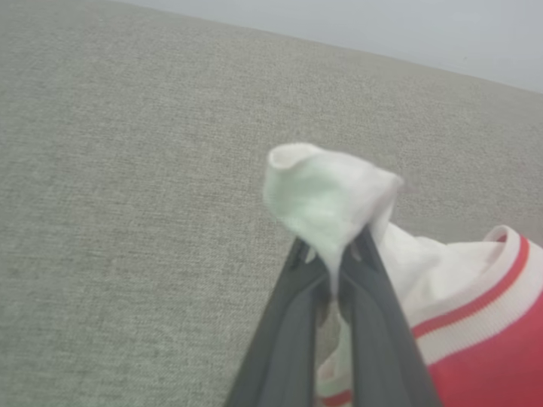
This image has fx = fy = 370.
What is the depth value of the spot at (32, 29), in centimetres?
roughly 31.8 centimetres
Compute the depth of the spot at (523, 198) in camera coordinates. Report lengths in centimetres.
roughly 23.5 centimetres
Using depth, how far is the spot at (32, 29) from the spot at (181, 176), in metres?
roughly 0.211 metres
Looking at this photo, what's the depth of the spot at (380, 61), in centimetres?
roughly 38.2 centimetres
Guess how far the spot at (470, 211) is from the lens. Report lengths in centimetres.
roughly 22.1 centimetres
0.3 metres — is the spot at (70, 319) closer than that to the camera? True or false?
true
